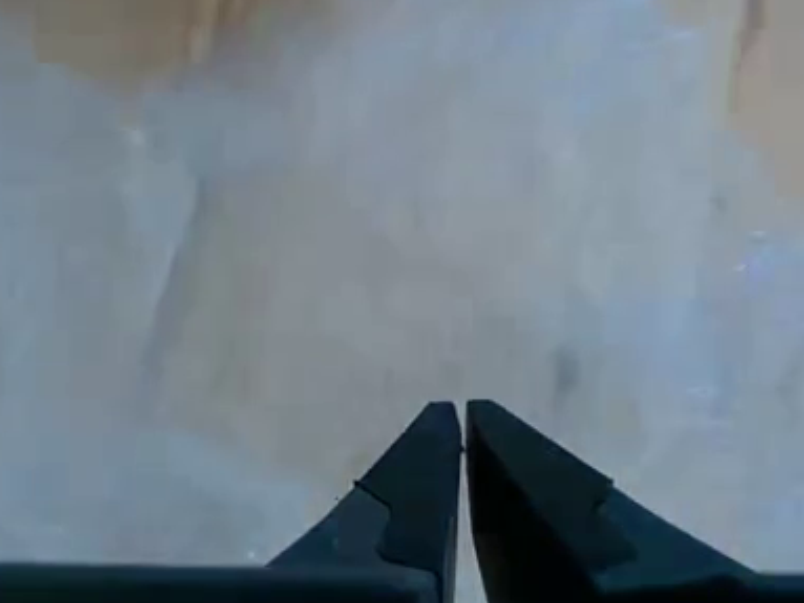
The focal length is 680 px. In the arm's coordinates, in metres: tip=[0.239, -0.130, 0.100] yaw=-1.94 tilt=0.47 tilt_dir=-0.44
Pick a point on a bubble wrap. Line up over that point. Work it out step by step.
Bubble wrap: at (393, 383)
Spot straight below the gripper: (402, 421)
Gap right in the image ≈ -0.003 m
Gap up in the image ≈ 0.011 m
Image right, in the arm's axes = (cos(yaw), sin(yaw)) = (cos(-1.94), sin(-1.94)) = (-0.361, -0.933)
Image up, in the arm's axes = (-sin(yaw), cos(yaw)) = (0.933, -0.361)
Move = gap right × image right + gap up × image up = -0.003 × (-0.361, -0.933) + 0.011 × (0.933, -0.361) = (0.011, -0.001) m
New position = tip + move = (0.239, -0.130) + (0.011, -0.001) = (0.250, -0.131) m
Distance to move = √(0.011² + (-0.001)²) = 0.011 m
Lined up before the move (within 0.02 m)? 0.011 < 0.02, so yes
